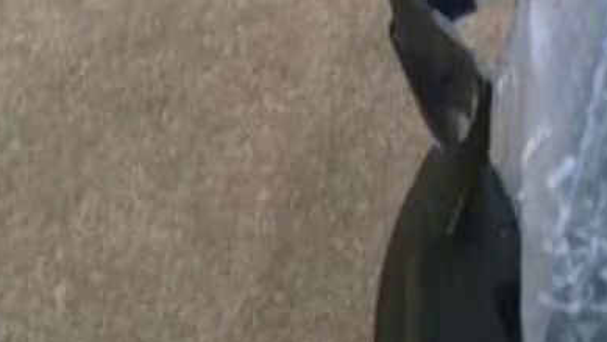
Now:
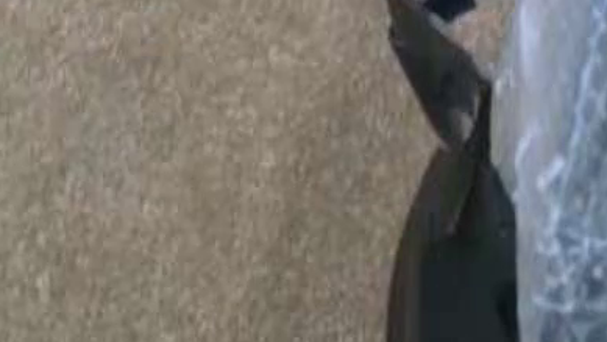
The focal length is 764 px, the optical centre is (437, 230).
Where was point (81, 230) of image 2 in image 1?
[95, 249]
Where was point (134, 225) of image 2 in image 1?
[142, 247]
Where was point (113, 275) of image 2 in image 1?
[123, 290]
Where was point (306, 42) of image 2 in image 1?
[297, 92]
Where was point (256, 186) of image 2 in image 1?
[252, 217]
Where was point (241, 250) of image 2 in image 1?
[237, 273]
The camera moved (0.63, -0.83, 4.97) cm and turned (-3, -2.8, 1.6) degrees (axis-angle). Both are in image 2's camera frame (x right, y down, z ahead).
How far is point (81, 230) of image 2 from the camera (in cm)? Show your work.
Match in image 1: (95, 249)
Lens distortion: small
Without the rotation = (95, 249) rotated by (3, 2.8, -1.6) degrees = (139, 218)
Disparity in x = 139 - 81 = 58 px
Pixels from centre = 139 - 437 = -298 px
Depth = (focal length * move right - pixels from centre * move ahead) / disparity = (764 * 0.63 - (-298) * 4.97) / 58 = (481.32 - (-1481.06)) / 58 = 1962.38 / 58 = 33.8 cm
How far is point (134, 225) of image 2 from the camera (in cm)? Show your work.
Match in image 1: (142, 247)
Lens distortion: small
Without the rotation = (142, 247) rotated by (3, 2.8, -1.6) degrees = (184, 215)
Disparity in x = 184 - 134 = 50 px
Pixels from centre = 184 - 437 = -253 px
Depth = (focal length * move right - pixels from centre * move ahead) / disparity = (764 * 0.63 - (-253) * 4.97) / 50 = (481.32 - (-1257.41)) / 50 = 1738.73 / 50 = 34.8 cm
